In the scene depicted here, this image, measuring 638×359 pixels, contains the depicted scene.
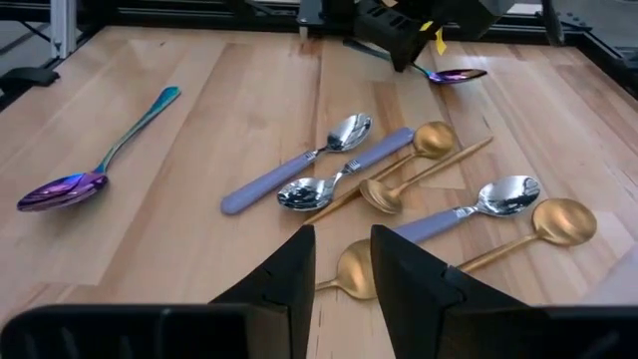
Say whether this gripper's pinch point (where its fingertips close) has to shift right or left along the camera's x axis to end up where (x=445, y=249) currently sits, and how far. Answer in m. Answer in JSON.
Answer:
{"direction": "right", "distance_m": 0.084}

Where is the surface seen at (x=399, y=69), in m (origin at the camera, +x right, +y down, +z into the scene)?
(0.105, -0.143, 0.411)

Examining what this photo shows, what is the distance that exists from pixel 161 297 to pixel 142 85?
0.897 ft

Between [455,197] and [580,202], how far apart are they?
0.109m

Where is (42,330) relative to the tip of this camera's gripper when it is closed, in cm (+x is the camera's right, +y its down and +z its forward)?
(-4.0, -0.2, -7.5)

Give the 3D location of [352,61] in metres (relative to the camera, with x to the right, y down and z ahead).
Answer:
(0.047, -0.161, 0.433)

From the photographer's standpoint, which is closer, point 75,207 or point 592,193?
point 75,207

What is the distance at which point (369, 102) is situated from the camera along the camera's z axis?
36.7cm

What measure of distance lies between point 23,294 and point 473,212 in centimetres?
31.8

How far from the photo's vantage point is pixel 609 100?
389 millimetres

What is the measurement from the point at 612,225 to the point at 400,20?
0.855 ft

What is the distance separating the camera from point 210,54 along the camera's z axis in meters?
0.432

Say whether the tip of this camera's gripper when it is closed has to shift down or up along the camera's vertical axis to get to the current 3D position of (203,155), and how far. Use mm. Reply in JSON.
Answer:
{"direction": "up", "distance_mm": 43}

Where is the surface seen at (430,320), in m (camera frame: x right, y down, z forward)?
(0.023, 0.028, 0.065)

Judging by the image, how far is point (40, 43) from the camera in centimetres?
41.7

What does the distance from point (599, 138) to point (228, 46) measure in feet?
1.507

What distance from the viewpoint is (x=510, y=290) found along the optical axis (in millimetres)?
217

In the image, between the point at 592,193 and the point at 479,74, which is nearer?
the point at 592,193

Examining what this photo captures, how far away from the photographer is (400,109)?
14.15 inches

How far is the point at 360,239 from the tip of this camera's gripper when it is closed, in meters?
0.135

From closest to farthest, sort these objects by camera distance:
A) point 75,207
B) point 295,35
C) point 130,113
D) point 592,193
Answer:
point 75,207
point 592,193
point 130,113
point 295,35

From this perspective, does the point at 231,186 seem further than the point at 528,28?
No

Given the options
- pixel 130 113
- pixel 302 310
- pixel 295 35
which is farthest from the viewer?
pixel 295 35

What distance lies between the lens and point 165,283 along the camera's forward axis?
0.694 ft

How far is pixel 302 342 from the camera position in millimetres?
73

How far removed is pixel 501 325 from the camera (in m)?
0.045

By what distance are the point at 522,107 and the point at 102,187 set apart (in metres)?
0.439
